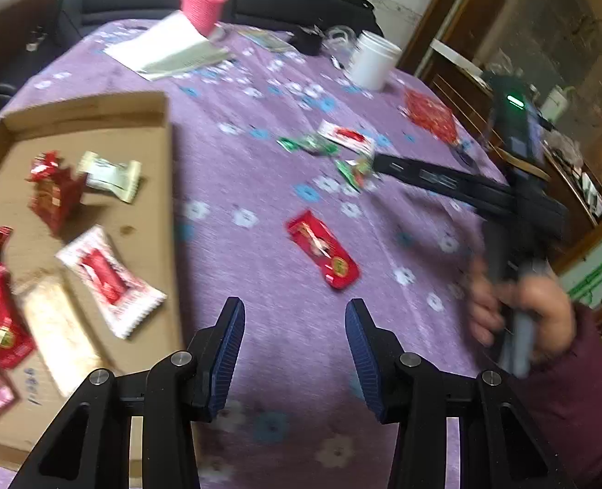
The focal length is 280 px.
(1) How far from the camera would you say the spot at column 468, row 101 is (centimeters)? No need to be exact.
Solution: 102 cm
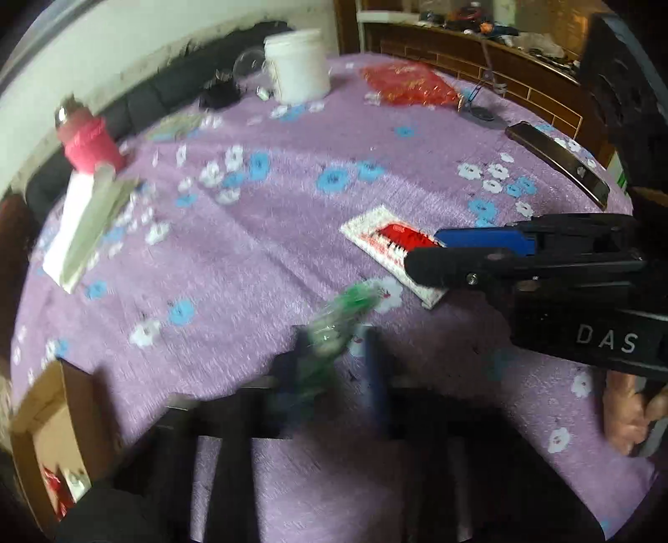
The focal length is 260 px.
(2) How far from the camera would you say the spot at column 411, row 242 is (centimeters)? No need to be exact.
Solution: 14 cm
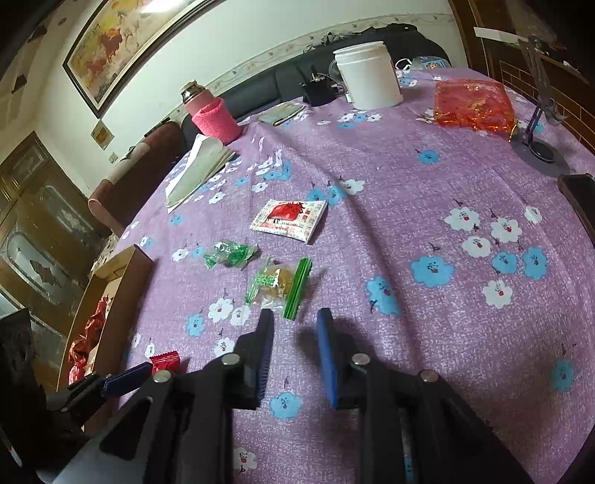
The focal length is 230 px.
(3) How far from the camera would you say the spot at column 240, row 401 is (centimeters)? No need to be exact.
Solution: 6 cm
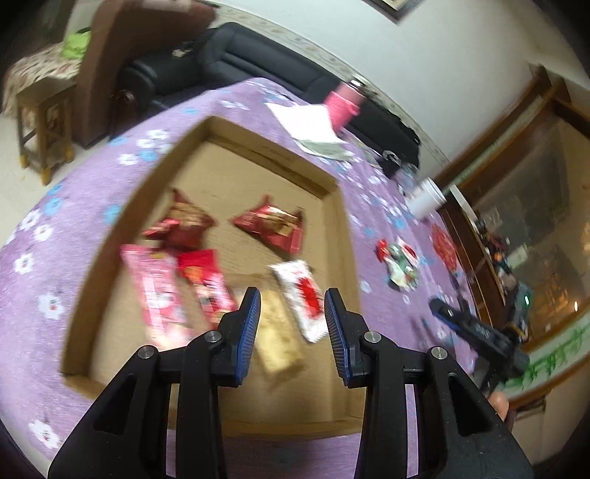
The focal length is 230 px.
(4) How far from the camera would you say the spot at column 407, row 275 is (centimeters)? No need to be exact.
Solution: 36 cm
